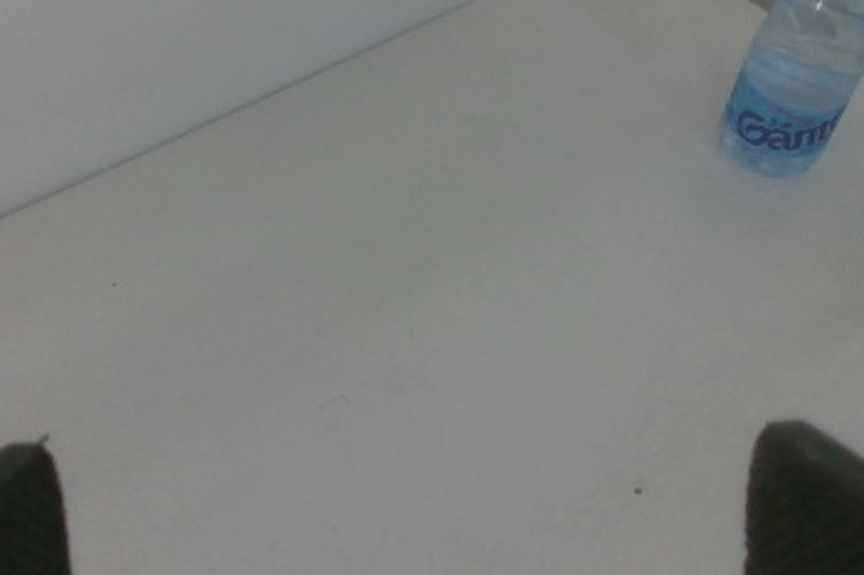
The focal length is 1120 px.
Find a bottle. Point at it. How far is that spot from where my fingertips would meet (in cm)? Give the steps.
Where the fingertips would meet: pixel (404, 521), depth ≈ 11.9 cm
Bottle: pixel (808, 53), depth ≈ 61.8 cm
Forward = object depth - fingertip depth = 61.8 - 11.9 = 49.9 cm
Right of the fingertips ≈ 23.9 cm
Down from the fingertips ≈ -12.9 cm
Straight-line distance = √(forward² + right² + down²) = √(49.9² + 23.9² + (-12.9)²) = 56.8 cm
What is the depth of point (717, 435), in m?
0.590
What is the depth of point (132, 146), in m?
0.694
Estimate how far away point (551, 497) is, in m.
0.564
